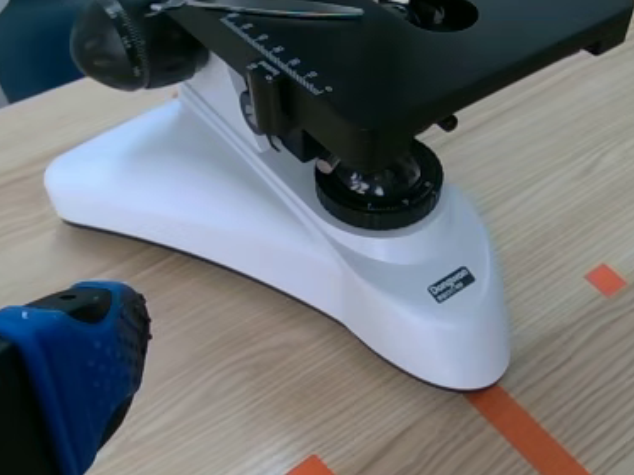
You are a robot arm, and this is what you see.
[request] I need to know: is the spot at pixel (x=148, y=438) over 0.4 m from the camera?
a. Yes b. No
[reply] b.
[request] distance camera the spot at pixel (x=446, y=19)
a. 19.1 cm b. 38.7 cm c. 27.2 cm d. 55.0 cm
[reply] c.
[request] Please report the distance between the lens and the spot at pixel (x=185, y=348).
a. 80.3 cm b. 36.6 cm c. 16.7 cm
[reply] b.
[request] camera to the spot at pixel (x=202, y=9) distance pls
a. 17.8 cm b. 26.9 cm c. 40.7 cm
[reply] b.
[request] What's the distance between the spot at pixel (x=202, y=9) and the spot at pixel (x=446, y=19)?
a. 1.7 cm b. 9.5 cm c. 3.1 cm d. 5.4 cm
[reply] b.
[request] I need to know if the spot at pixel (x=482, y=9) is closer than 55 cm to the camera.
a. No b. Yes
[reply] b.
